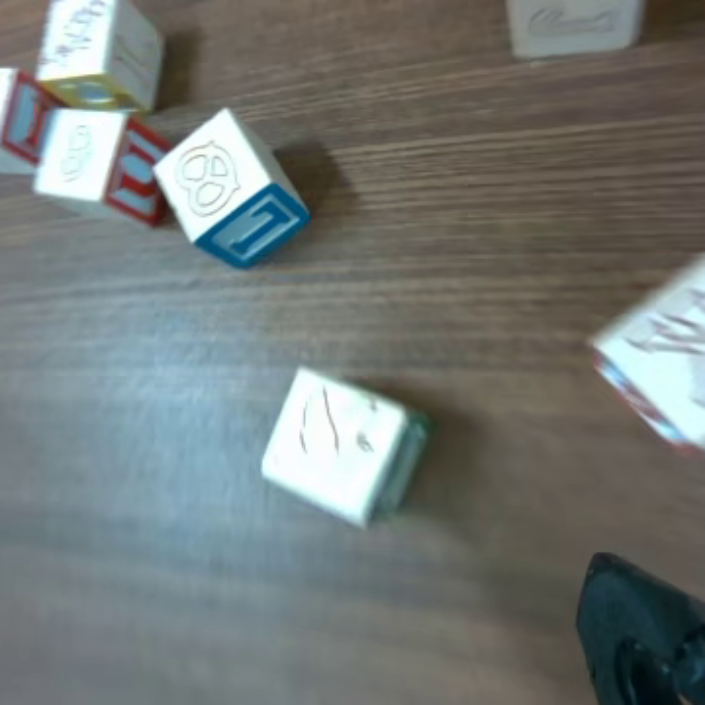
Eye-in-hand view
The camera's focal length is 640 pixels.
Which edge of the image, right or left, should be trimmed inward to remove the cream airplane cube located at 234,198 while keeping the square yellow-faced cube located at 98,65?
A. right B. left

A.

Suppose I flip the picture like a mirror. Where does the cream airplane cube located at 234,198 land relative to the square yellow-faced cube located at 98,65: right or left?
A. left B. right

A.

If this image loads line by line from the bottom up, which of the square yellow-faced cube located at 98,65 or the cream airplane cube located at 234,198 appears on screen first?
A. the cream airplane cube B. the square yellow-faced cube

A.

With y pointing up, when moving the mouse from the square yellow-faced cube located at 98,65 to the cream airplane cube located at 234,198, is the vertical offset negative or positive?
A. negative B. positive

A.

